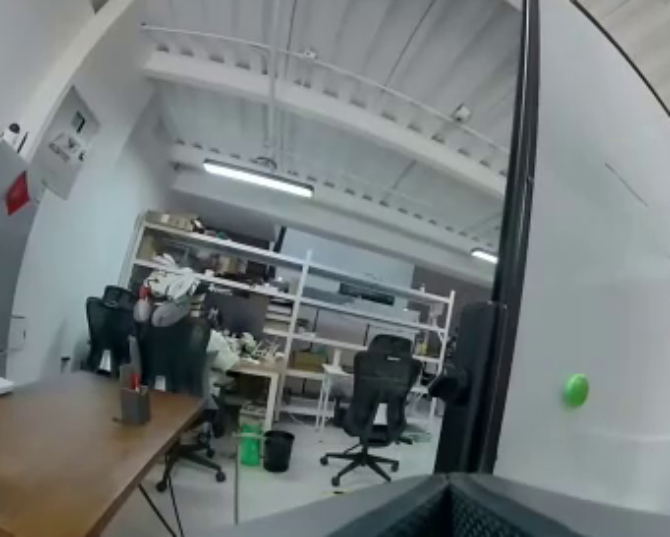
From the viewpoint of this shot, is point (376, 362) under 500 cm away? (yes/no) yes
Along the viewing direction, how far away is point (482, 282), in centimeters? 505.1 cm, roughly.
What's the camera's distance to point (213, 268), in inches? Roughly 172.7 in.
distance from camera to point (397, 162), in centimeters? Roughly 353.7 cm.
